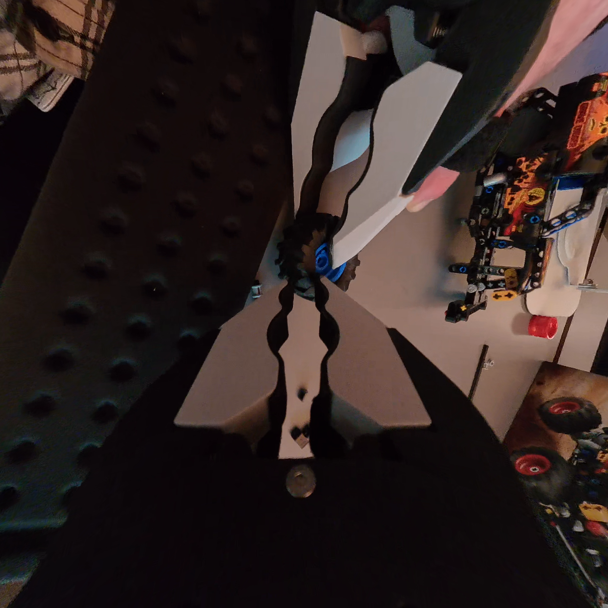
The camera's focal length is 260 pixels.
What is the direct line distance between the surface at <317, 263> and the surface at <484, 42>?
I'd say 10.4 centimeters.
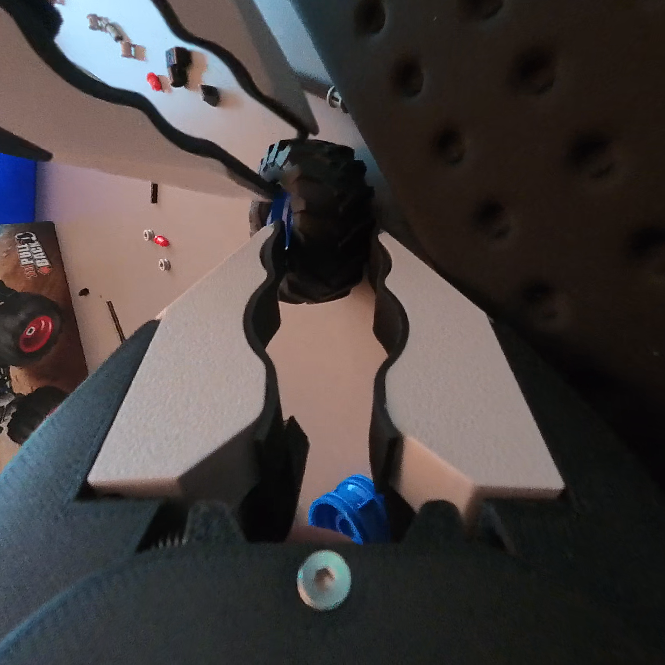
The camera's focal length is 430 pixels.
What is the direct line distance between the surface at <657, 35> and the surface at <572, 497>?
I'd say 7.9 centimeters.
